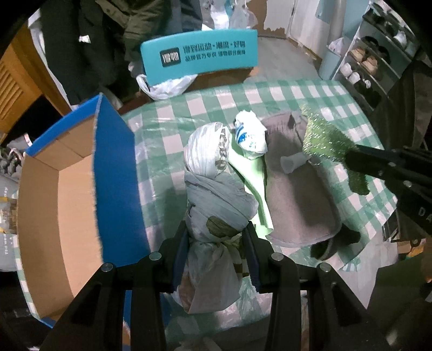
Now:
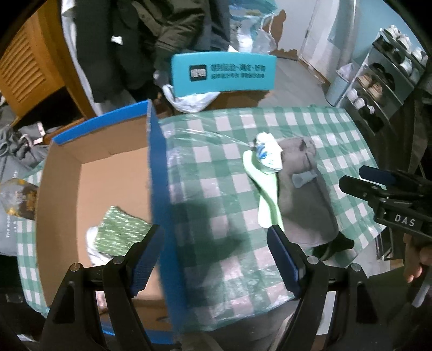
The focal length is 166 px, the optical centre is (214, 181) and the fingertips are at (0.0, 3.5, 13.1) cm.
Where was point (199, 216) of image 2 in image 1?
[169, 217]
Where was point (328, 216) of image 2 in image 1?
[327, 205]
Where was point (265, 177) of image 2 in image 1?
[248, 163]
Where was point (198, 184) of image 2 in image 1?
[167, 179]
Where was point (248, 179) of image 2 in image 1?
[228, 167]
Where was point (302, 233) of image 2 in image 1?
[296, 229]
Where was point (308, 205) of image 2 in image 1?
[302, 193]
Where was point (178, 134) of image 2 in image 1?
[146, 125]
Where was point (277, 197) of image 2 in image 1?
[264, 187]
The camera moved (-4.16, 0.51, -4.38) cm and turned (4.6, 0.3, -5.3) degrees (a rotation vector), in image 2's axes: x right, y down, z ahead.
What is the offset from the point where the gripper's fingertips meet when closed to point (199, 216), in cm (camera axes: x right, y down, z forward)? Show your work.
Same point in image 1: (169, 217)
Lens distortion: small
Corrected for the turn = (169, 217) rotated by (-4.6, -0.3, 5.3) degrees = (163, 227)
Parallax in x = 163 - 199 = -36 px
Pixels from centre = 163 - 214 = -51 px
Depth = (focal length * move right - pixels from centre * move ahead) / parallax = (166 * (-4.16) - (-51) * (-4.38)) / (-36) = (-690.56 - 223.38) / (-36) = -913.94 / (-36) = 25.4 cm
Right of the camera = (x - centre x) * depth / focal length = (199 - 214) * 25.4 / 166 = -2.3 cm
Down from the camera = (y - centre y) * depth / focal length = (216 - 181) * 25.4 / 166 = 5.4 cm
From the fingertips = (right, down, depth) - fingertips = (-2.3, 5.4, 25.4) - (0.0, 3.5, 13.1) = (-2.3, 1.9, 12.3) cm
Would closing now pinch that exact spot? no
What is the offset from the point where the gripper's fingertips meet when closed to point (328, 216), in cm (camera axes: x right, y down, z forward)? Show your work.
Same point in image 1: (327, 205)
Lens distortion: large, but it mostly cancels out here
Corrected for the turn = (327, 205) rotated by (-4.6, -0.3, 5.3) degrees = (324, 229)
Parallax in y = 229 - 216 = 13 px
Pixels from centre = 229 - 181 = 48 px
Depth = (focal length * move down - pixels from centre * move ahead) / parallax = (166 * 0.51 - 48 * (-4.38)) / 13 = (84.66 - (-210.24)) / 13 = 294.9 / 13 = 22.7 cm
Right of the camera ≈ 19.0 cm
Down from the camera ≈ 5.7 cm
From the fingertips = (right, down, depth) - fingertips = (19.0, 5.7, 22.7) - (0.0, 3.5, 13.1) = (19.0, 2.2, 9.6) cm
Would closing now pinch that exact spot? no
